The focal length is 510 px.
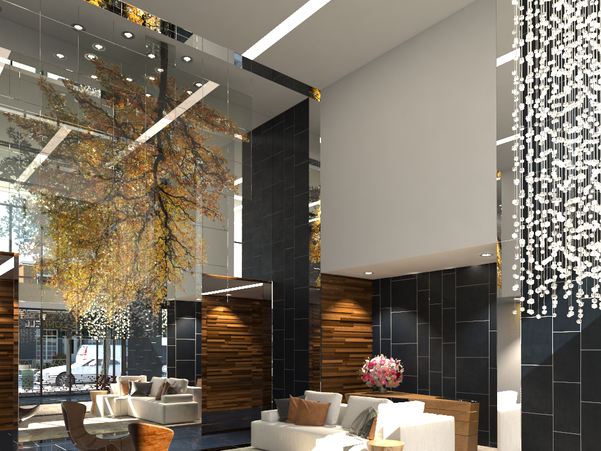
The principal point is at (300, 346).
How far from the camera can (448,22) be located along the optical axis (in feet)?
22.2

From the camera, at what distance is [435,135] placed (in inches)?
272

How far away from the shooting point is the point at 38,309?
23.2ft

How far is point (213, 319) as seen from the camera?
1222 centimetres

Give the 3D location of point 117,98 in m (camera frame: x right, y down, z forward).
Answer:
(-2.48, -3.38, 6.87)

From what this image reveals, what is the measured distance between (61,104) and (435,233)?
5.12 m

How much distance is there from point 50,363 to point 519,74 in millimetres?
7144

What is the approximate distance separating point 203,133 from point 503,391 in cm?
570

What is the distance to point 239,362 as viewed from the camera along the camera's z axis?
41.6 ft

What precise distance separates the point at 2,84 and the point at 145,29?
7.12 feet

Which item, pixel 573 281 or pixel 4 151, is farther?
pixel 4 151

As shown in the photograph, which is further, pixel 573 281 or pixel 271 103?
pixel 271 103

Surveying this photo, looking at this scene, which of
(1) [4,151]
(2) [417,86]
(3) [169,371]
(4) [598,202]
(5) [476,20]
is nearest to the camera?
(4) [598,202]

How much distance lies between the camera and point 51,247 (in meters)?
6.33

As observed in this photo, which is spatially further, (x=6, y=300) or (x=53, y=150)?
(x=6, y=300)

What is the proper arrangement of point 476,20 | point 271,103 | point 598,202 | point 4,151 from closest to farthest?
point 598,202, point 4,151, point 476,20, point 271,103

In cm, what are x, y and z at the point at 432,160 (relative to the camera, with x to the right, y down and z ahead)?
(181, -257, 695)

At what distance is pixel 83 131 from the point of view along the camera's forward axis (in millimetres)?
6577

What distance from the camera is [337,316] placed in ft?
29.3

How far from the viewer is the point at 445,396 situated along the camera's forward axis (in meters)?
8.27

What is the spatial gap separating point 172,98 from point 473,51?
4189 mm

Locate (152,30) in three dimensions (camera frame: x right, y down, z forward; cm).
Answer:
(-207, -442, 706)

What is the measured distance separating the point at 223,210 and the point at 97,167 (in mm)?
1960
